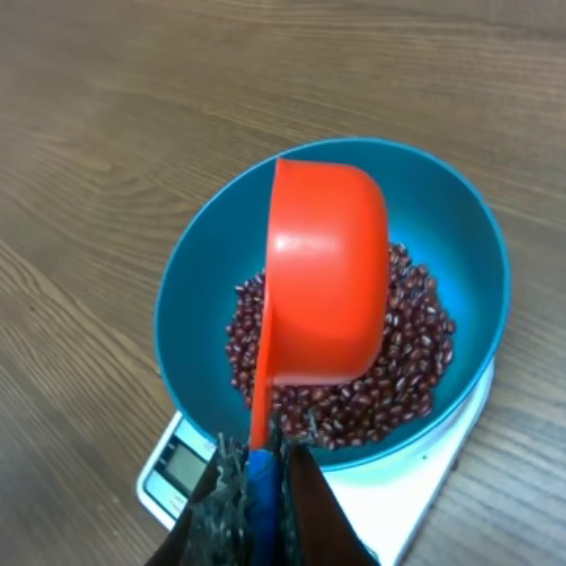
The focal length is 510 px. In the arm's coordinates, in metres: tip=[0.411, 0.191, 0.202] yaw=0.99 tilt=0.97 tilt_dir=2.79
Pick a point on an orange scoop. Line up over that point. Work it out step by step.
Orange scoop: pixel (326, 269)
Spot straight below the gripper: (398, 528)
Error right in the image ≈ 0.011 m (measured parallel to the ground, though from here the point appears left of the landing spot)
Error up in the image ≈ 0.041 m
Image right, in the arm's axes = (cos(yaw), sin(yaw)) = (cos(0.99), sin(0.99)) = (0.549, 0.836)
Image up, in the arm's axes = (-sin(yaw), cos(yaw)) = (-0.836, 0.549)
Move = error right * image right + error up * image up = 0.011 * (0.549, 0.836) + 0.041 * (-0.836, 0.549) = (-0.028, 0.032) m
Goal = tip + move = (0.411, 0.191) + (-0.028, 0.032) = (0.383, 0.223) m
Distance to move = sqrt((-0.028)^2 + 0.032^2) = 0.043 m
Lined up before the move (within 0.02 m)? 0.043 >= 0.02, so no
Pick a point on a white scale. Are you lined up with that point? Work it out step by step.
White scale: pixel (403, 491)
Spot straight below the gripper: (398, 528)
Error right in the image ≈ 0.004 m
Error up in the image ≈ 0.017 m
Image right, in the arm's axes = (cos(yaw), sin(yaw)) = (cos(0.99), sin(0.99)) = (0.549, 0.836)
Image up, in the arm's axes = (-sin(yaw), cos(yaw)) = (-0.836, 0.549)
Move = error right * image right + error up * image up = 0.004 * (0.549, 0.836) + 0.017 * (-0.836, 0.549) = (-0.012, 0.013) m
Goal = tip + move = (0.411, 0.191) + (-0.012, 0.013) = (0.399, 0.204) m
Distance to move = sqrt((-0.012)^2 + 0.013^2) = 0.018 m
Lined up (within 0.02 m)? 0.018 < 0.02, so yes
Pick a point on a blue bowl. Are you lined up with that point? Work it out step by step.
Blue bowl: pixel (480, 258)
Spot straight below the gripper: (398, 528)
Error right in the image ≈ 0.057 m
Error up in the image ≈ 0.109 m
Image right, in the arm's axes = (cos(yaw), sin(yaw)) = (cos(0.99), sin(0.99)) = (0.549, 0.836)
Image up, in the arm's axes = (-sin(yaw), cos(yaw)) = (-0.836, 0.549)
Move = error right * image right + error up * image up = 0.057 * (0.549, 0.836) + 0.109 * (-0.836, 0.549) = (-0.060, 0.107) m
Goal = tip + move = (0.411, 0.191) + (-0.060, 0.107) = (0.351, 0.298) m
Distance to move = sqrt((-0.060)^2 + 0.107^2) = 0.123 m
Lined up (within 0.02 m)? 0.123 >= 0.02, so no
